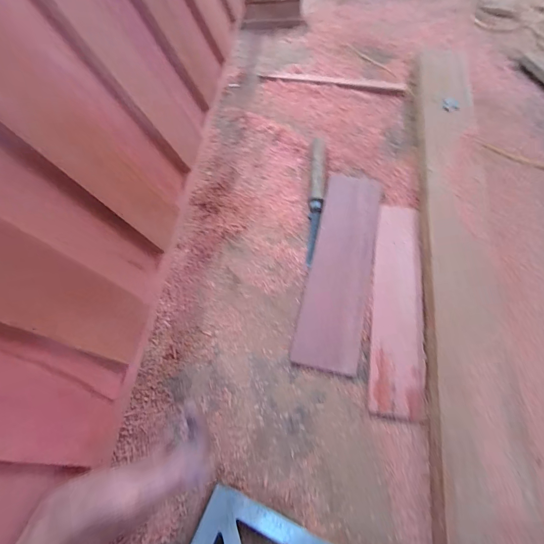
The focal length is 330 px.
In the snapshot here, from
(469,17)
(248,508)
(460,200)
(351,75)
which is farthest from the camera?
(469,17)

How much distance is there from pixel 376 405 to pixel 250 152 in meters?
0.53

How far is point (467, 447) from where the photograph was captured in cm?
38.1

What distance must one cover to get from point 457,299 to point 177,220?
415mm

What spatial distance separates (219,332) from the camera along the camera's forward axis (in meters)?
0.50

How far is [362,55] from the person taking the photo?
823mm

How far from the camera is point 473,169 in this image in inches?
23.57

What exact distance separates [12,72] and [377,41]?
888 mm

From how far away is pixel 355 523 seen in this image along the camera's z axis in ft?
1.27

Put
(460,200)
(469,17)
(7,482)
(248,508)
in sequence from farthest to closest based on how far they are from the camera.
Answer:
(469,17)
(460,200)
(248,508)
(7,482)

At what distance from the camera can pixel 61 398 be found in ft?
0.97

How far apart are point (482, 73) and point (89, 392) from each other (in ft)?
3.29

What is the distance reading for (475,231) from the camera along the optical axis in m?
0.52

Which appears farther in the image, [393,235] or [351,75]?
[351,75]

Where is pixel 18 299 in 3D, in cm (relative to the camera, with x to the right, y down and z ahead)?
(-20.5, 2.2, 26.4)

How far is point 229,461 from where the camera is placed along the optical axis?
422mm

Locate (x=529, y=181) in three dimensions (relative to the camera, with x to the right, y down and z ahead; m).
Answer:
(0.491, -0.172, 0.618)

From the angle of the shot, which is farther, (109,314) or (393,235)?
(393,235)

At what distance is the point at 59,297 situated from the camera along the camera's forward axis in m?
0.29

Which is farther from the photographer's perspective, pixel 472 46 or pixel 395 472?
pixel 472 46

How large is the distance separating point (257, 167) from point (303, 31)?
521 mm

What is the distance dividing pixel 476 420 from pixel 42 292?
0.49m

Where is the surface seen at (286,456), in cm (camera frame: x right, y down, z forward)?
(1.9, 23.7, 42.0)
